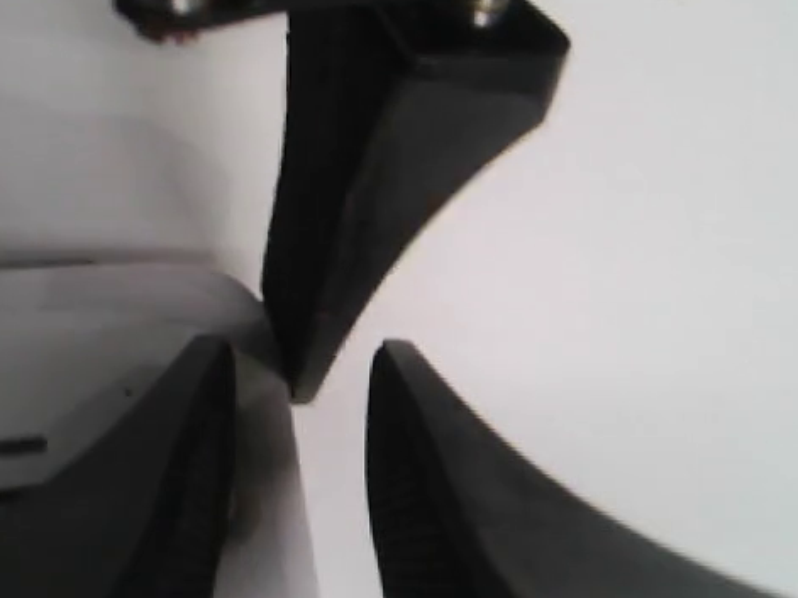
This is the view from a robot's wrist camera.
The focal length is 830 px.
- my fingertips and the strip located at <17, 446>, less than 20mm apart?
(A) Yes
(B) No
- B
